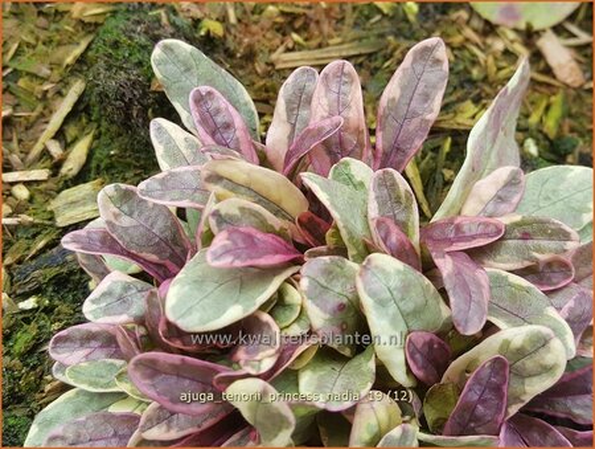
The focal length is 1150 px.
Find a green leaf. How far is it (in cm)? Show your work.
Position in the image: (489, 142)
Edges: (448, 216), (528, 60)
Size in pixels = sqrt((528 - 448)^2 + (216 - 60)^2) = 175 px
Real size: about 5.1 cm
Depth = focal length * real size / size in pixels = 1150 * 5.1 / 175 = 33.5 cm
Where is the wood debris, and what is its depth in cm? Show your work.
Position in the image: (325, 54)
Edges: (274, 62), (385, 44)
Size in pixels = sqrt((385 - 274)^2 + (62 - 44)^2) = 112 px
Real size: about 3.9 cm
Depth = focal length * real size / size in pixels = 1150 * 3.9 / 112 = 40.0 cm
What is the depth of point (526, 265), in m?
0.313
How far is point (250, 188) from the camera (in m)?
0.310
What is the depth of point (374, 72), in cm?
39.8
